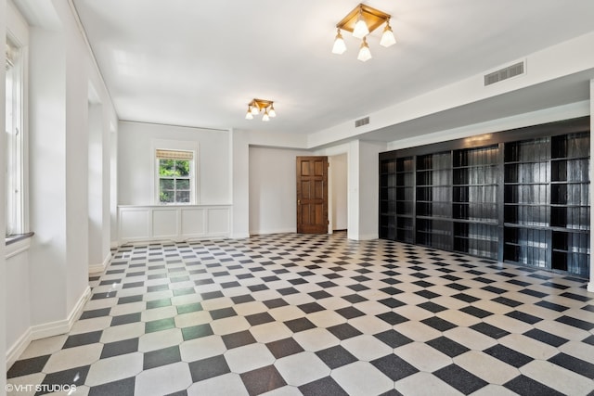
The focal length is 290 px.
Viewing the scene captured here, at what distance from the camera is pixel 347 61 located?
3703 mm

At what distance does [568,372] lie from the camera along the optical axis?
1.87 metres

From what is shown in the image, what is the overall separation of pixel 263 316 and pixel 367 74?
3439mm

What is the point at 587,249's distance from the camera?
403cm

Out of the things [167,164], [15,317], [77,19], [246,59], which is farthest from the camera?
[167,164]

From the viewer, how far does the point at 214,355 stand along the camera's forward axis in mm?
2062

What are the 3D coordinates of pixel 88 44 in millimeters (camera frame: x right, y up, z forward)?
(-2369, 1751, 3273)

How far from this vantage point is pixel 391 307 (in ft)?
9.53

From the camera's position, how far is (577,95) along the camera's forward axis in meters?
3.82

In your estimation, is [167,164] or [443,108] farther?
[167,164]

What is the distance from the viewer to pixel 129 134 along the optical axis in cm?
673

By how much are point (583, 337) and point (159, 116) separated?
7271mm

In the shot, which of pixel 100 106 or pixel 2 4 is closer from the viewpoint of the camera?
pixel 2 4

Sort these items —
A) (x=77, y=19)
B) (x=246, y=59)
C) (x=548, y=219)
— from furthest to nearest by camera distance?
(x=548, y=219) → (x=246, y=59) → (x=77, y=19)

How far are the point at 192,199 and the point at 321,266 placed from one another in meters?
4.29

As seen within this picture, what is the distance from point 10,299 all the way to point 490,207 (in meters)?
6.39

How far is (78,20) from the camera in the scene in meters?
2.83

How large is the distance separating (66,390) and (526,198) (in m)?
6.07

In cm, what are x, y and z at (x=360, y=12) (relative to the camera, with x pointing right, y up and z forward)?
(58, 169, 263)

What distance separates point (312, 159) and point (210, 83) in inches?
169

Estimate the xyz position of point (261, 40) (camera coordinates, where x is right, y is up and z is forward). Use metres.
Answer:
(-0.40, 1.76, 3.20)

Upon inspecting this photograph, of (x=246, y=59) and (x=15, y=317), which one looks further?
(x=246, y=59)

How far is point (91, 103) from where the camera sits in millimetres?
4188
